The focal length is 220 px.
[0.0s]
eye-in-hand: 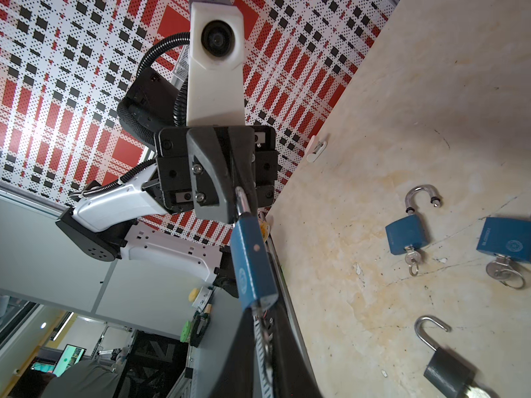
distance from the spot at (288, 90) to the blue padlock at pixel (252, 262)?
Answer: About 69 centimetres.
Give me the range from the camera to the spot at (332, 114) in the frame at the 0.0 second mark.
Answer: About 65 centimetres.
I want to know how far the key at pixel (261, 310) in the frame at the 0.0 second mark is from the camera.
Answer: About 9 centimetres.
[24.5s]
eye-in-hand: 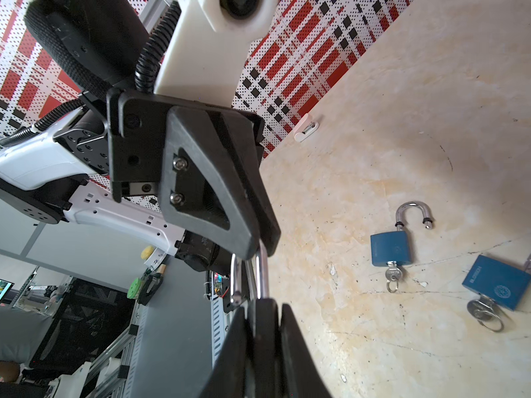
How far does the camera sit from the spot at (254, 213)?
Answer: About 10 centimetres.
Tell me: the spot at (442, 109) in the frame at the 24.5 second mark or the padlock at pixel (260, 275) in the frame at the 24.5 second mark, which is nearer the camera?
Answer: The padlock at pixel (260, 275) in the frame at the 24.5 second mark.
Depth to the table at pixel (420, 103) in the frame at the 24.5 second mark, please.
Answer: About 39 centimetres.
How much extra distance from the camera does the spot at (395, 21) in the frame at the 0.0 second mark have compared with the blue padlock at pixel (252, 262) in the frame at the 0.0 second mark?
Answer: About 47 centimetres.
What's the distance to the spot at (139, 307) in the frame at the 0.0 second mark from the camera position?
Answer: About 93 centimetres.
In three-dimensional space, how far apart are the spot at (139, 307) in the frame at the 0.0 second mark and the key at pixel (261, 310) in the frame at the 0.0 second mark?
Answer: About 106 centimetres.
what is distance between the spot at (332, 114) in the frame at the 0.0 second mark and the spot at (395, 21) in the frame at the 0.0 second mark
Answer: About 25 centimetres.
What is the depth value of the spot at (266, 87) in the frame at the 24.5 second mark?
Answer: About 64 centimetres.
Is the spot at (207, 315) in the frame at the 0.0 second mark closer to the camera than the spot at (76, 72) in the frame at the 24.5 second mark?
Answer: No.
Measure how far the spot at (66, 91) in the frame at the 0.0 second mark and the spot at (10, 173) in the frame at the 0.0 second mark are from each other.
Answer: About 30 centimetres.
